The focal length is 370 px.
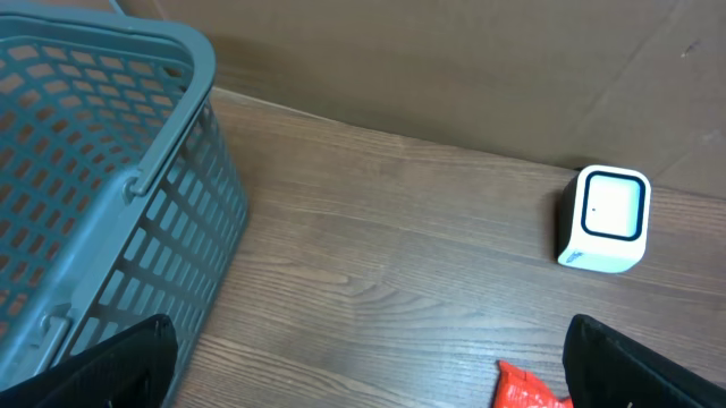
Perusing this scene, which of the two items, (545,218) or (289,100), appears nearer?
(545,218)

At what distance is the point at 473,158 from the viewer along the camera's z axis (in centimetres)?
60.1

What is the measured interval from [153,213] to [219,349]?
0.24 m

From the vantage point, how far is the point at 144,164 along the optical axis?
0.28 metres

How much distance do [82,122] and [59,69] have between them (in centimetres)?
8.4

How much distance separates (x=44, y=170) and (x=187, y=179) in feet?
0.89

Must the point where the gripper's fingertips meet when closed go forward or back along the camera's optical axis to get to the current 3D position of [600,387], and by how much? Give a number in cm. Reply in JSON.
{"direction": "back", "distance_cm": 1.8}

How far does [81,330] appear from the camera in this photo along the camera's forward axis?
239 millimetres

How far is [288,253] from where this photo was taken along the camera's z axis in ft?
1.76

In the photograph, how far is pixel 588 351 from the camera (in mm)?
81

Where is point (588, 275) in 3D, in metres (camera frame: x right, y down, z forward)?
(0.311, 0.099, 0.510)

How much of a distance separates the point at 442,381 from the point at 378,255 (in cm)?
18.2

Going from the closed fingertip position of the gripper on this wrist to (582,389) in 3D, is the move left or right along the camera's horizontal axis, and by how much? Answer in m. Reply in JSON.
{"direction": "right", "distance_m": 0.051}

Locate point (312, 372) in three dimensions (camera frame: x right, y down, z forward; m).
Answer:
(-0.067, 0.212, 0.465)

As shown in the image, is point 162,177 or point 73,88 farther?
point 73,88

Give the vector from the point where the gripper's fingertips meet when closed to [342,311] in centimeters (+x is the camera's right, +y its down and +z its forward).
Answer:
(-3.0, 11.0, 40.2)

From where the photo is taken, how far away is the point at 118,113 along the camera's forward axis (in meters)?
0.49

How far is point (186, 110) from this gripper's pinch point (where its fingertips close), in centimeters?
27.5

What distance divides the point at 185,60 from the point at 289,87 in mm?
294

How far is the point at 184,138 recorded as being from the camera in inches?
11.88

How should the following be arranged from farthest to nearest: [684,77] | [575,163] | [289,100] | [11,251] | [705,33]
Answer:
1. [289,100]
2. [575,163]
3. [11,251]
4. [684,77]
5. [705,33]

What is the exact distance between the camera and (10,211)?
440mm

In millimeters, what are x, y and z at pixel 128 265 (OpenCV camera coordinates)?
(-190, 49, 293)

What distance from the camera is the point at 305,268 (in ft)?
1.73

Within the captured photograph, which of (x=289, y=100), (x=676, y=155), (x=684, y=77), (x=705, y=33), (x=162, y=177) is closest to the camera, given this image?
(x=162, y=177)

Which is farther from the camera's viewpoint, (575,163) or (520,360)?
(575,163)

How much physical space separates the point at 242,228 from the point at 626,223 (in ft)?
1.69
